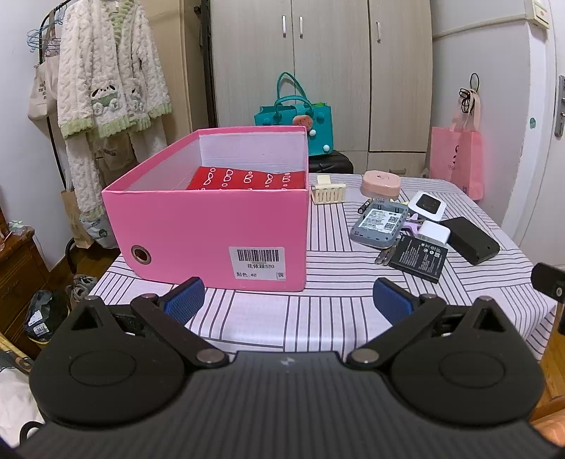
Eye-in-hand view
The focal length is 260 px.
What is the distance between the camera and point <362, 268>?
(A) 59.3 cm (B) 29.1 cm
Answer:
B
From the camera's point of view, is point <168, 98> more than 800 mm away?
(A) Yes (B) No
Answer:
A
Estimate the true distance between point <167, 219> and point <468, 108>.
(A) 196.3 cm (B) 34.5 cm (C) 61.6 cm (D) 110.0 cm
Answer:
D
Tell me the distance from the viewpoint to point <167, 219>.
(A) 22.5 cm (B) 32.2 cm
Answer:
A
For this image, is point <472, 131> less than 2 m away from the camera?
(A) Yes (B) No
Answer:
A
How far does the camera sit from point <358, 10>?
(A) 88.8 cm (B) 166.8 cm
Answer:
A
